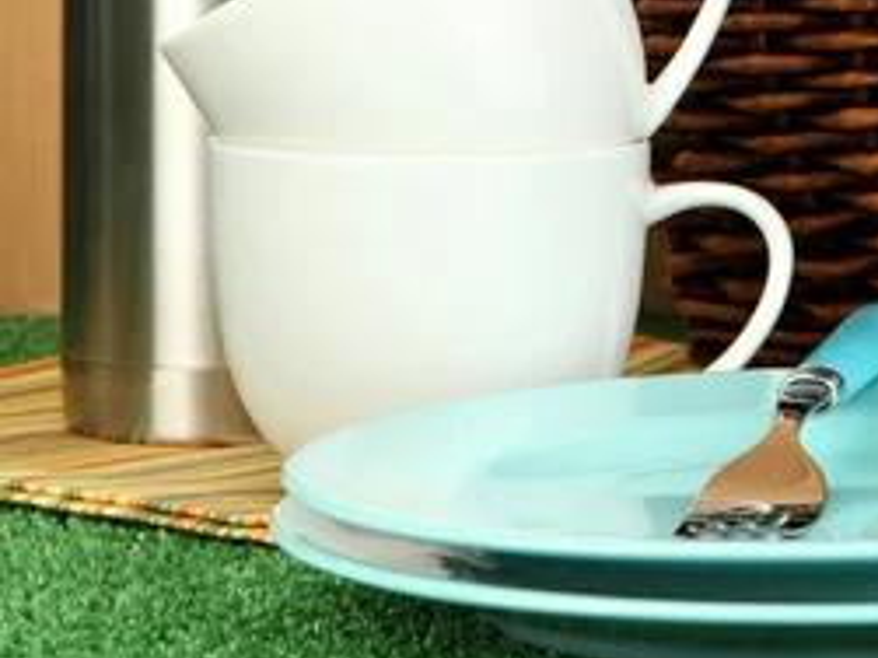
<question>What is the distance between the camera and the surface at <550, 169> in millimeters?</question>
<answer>I'd say 918 mm.</answer>
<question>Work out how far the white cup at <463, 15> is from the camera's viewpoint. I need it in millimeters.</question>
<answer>The depth is 912 mm.</answer>
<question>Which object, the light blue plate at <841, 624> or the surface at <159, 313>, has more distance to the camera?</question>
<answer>The surface at <159, 313> is the farther one.</answer>
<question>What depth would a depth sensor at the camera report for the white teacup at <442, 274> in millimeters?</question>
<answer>It's 912 mm away.</answer>
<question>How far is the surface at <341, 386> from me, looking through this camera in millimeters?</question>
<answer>Roughly 921 mm from the viewpoint.</answer>
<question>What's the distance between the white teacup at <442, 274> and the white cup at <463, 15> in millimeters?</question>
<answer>Close to 54 mm.</answer>
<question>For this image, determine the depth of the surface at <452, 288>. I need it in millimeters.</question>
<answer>I'd estimate 913 mm.</answer>
